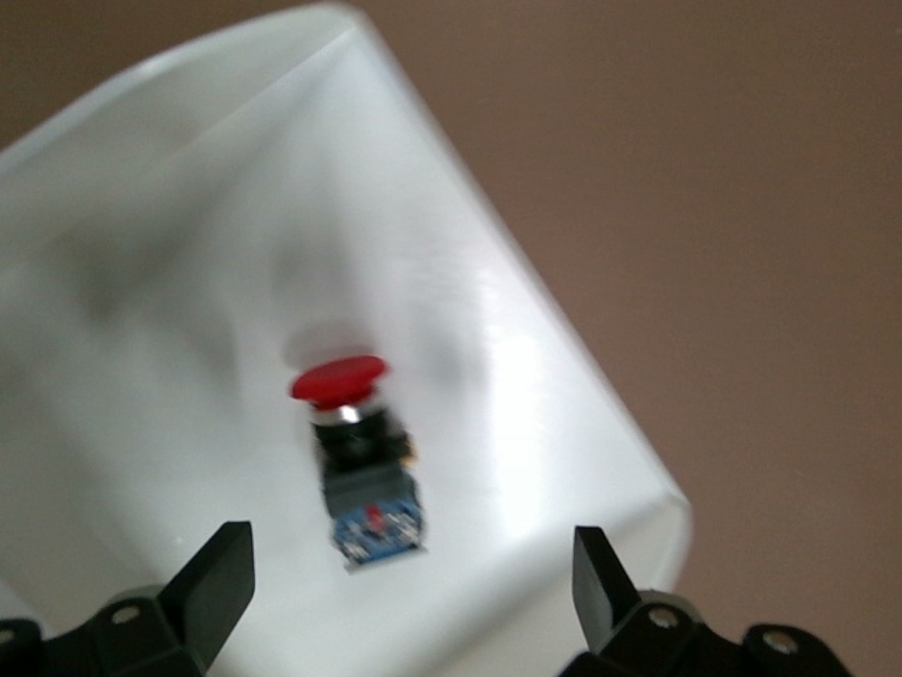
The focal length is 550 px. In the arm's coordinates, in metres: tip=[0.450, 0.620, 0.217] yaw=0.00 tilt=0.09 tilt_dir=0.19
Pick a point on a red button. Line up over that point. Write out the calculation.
Red button: at (336, 384)
Going straight down, the gripper lands at: (411, 433)
Error right in the picture ≈ -0.034 m
Error up in the picture ≈ 0.033 m
Picture right, in the arm's axes = (cos(yaw), sin(yaw)) = (cos(0.00), sin(0.00)) = (1.000, 0.000)
Picture up, in the arm's axes = (-sin(yaw), cos(yaw)) = (0.000, 1.000)
Move = error right · picture right + error up · picture up = -0.034 · (1.000, 0.000) + 0.033 · (0.000, 1.000) = (-0.034, 0.033) m
Goal = tip + move = (0.450, 0.620) + (-0.034, 0.033) = (0.416, 0.653) m
Distance to move = √((-0.034)² + 0.033²) = 0.047 m
Lined up before moving (within 0.02 m)? 0.047 ≥ 0.02, so no
